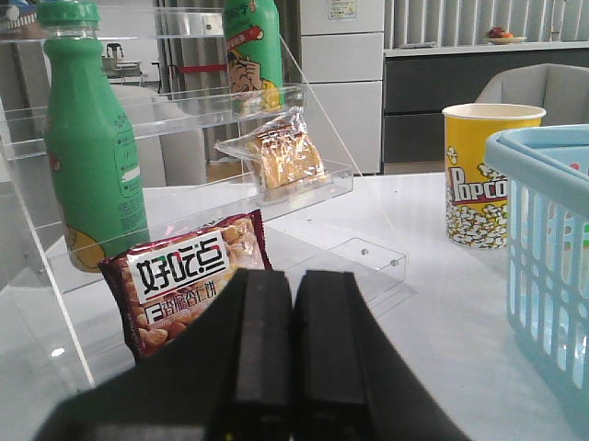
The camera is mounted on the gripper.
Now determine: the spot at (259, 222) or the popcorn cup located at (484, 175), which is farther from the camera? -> popcorn cup located at (484, 175)
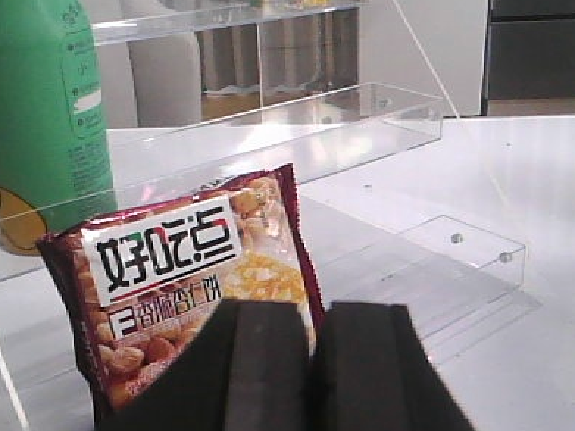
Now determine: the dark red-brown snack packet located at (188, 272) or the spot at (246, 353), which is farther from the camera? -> dark red-brown snack packet located at (188, 272)
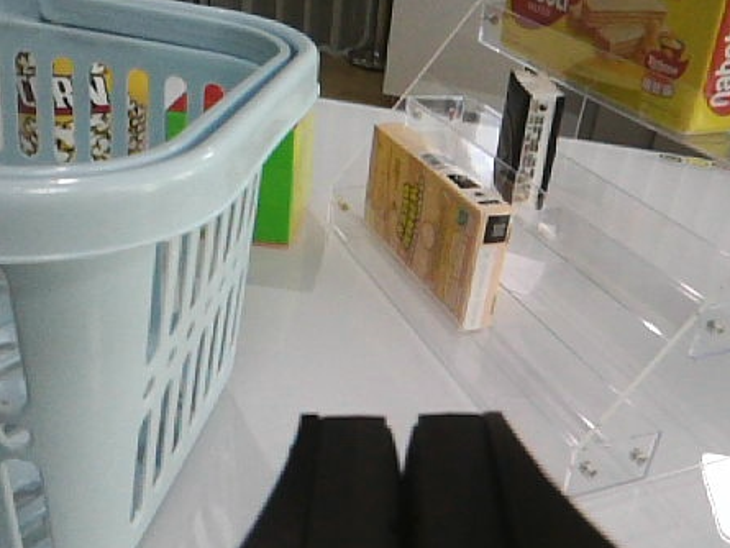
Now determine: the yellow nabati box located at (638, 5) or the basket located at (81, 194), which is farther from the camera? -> yellow nabati box
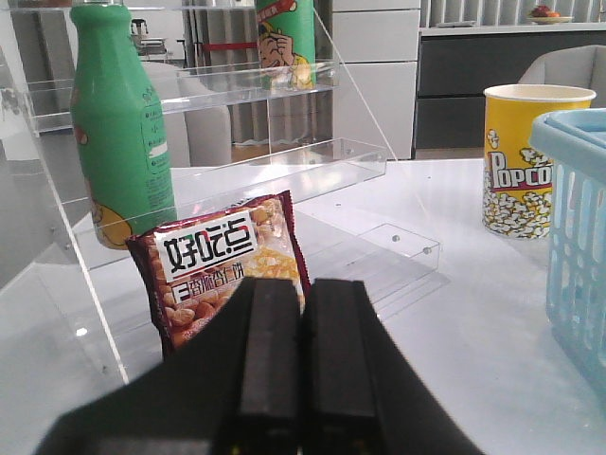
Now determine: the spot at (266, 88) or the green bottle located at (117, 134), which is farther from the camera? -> spot at (266, 88)
